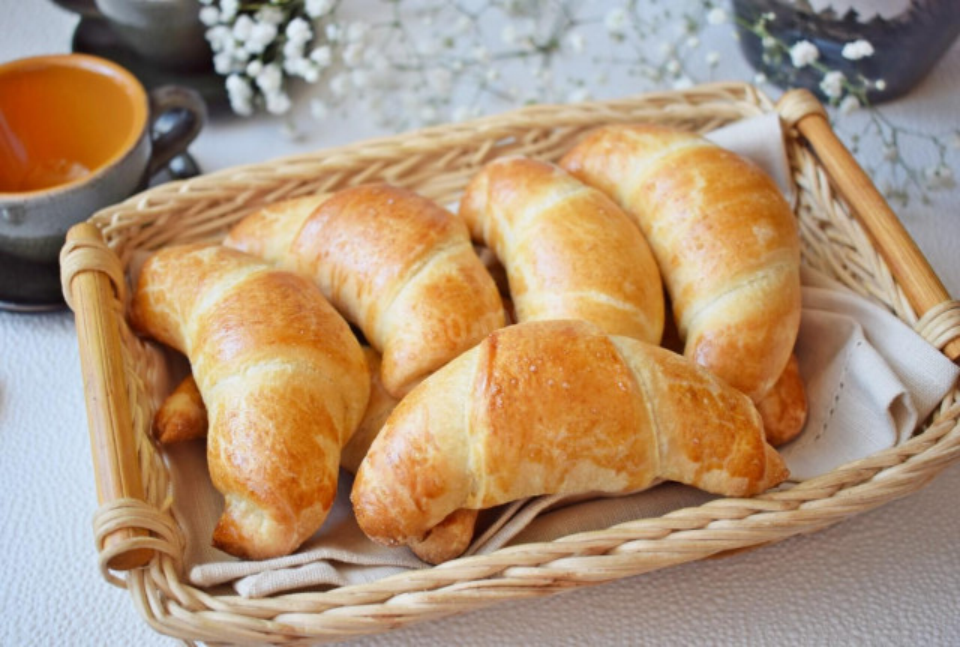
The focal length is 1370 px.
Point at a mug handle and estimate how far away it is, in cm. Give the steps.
Position in the image: (173, 123)
Opposite edges: (152, 176), (185, 87)
Size in pixels = √((185 - 152)² + (176 - 87)²) = 95 px
Physical size ≈ 4.0 cm
Depth = focal length × physical size / size in pixels = 1370 × 4.0 / 95 = 57.7 cm
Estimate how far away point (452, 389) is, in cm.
43.9
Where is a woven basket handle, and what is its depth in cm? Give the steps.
Position in the image: (105, 382)
Opposite edges: (84, 222), (129, 568)
Size in pixels = √((129 - 84)² + (568 - 222)²) = 349 px
Physical size ≈ 11.9 cm
Depth = focal length × physical size / size in pixels = 1370 × 11.9 / 349 = 46.7 cm
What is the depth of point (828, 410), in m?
0.49
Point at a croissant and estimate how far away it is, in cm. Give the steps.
Position in the image: (555, 430)
Opposite edges: (363, 460), (753, 406)
Size in pixels = √((753 - 363)² + (460 - 406)²) = 394 px
Physical size ≈ 12.6 cm
Depth = focal length × physical size / size in pixels = 1370 × 12.6 / 394 = 43.8 cm
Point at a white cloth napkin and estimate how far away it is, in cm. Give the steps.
Position in the image: (840, 428)
Opposite edges: (192, 578), (918, 338)
Size in pixels = √((918 - 192)² + (578 - 338)²) = 765 px
Physical size ≈ 26.8 cm
Depth = focal length × physical size / size in pixels = 1370 × 26.8 / 765 = 48.0 cm
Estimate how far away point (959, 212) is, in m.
0.61
